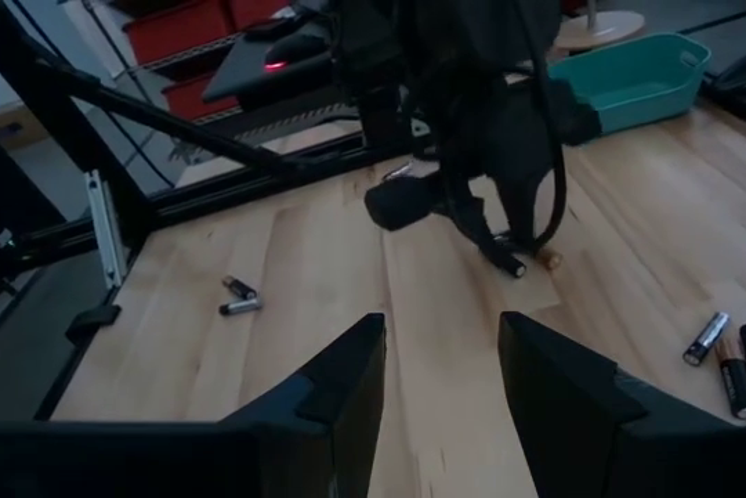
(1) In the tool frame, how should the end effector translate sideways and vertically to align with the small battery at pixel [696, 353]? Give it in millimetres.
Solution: Shift 180 millimetres to the right and 104 millimetres down.
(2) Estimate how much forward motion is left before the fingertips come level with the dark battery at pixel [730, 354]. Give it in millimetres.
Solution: That'd be 137 millimetres.
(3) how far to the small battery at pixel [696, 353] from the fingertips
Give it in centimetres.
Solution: 25 centimetres, roughly.
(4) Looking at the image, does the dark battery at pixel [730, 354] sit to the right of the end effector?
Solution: yes
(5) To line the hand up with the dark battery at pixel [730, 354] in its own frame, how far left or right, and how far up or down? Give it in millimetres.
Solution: Aligning the claw with the dark battery at pixel [730, 354] in the tool frame takes 194 millimetres to the right and 99 millimetres down.
